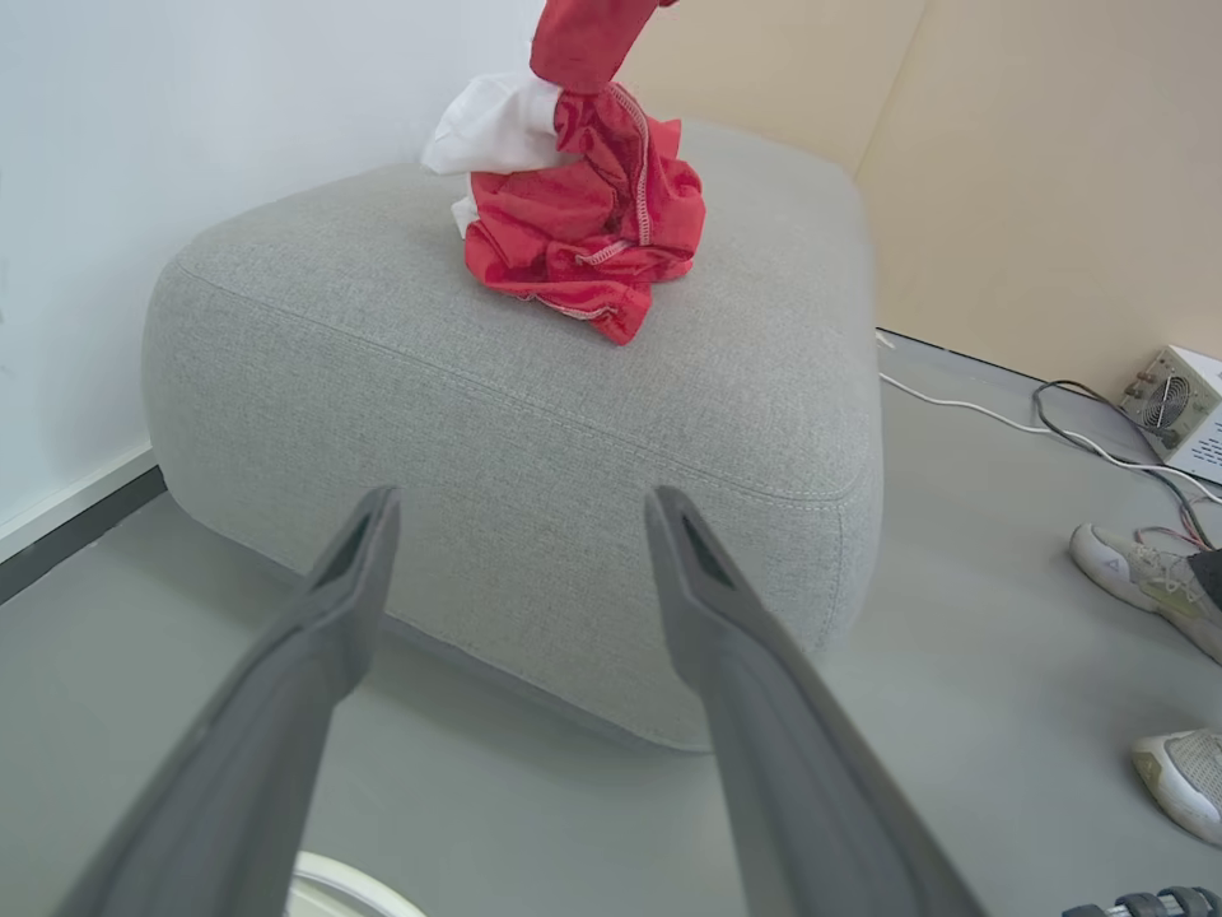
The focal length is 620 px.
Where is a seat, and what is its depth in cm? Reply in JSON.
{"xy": [530, 419], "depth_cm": 38.3}
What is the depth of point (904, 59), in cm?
113.5
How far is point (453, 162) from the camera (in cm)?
41.6
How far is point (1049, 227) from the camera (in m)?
1.196
